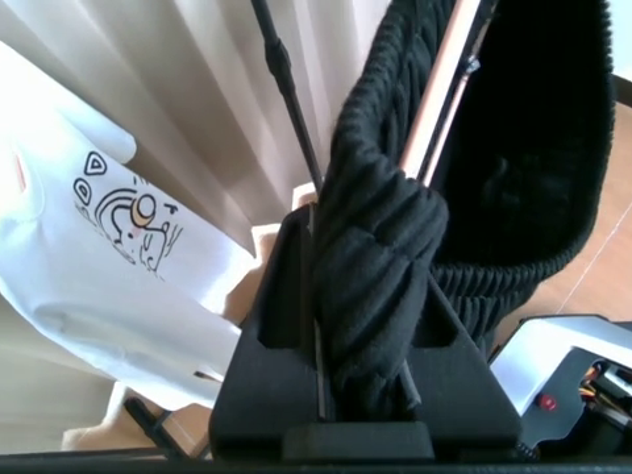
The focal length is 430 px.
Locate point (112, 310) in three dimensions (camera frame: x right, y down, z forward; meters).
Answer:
(-0.177, 0.063, 0.366)

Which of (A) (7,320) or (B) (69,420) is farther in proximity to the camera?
(B) (69,420)

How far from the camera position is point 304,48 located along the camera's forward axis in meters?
0.956

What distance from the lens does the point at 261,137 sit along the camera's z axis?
42.04 inches

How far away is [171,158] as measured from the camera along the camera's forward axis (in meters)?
0.864

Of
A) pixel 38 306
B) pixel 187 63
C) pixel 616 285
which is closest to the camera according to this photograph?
pixel 38 306

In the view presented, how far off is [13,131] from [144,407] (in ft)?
3.608

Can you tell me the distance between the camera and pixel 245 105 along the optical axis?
0.960 meters

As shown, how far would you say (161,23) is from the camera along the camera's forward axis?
70.7 centimetres

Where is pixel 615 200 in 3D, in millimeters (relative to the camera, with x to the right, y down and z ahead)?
(880, -107, 1268)

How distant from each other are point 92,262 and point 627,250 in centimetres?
134.3

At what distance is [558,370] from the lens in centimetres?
90.5

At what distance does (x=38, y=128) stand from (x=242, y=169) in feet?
2.177

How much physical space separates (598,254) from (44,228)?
1.335 meters

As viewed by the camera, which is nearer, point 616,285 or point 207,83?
point 207,83

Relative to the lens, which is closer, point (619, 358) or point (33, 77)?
point (33, 77)

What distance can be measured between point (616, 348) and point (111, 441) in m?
1.347

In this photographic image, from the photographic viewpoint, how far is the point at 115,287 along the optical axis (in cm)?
40.7

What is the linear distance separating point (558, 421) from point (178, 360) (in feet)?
2.623

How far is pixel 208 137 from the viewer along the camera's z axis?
94.7 centimetres

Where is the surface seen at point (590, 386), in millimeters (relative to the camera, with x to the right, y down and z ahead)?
(592, 323, 929)

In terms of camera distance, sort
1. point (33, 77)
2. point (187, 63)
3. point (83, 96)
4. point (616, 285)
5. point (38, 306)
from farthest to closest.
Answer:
1. point (616, 285)
2. point (187, 63)
3. point (83, 96)
4. point (33, 77)
5. point (38, 306)

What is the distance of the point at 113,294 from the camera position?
39.4 centimetres
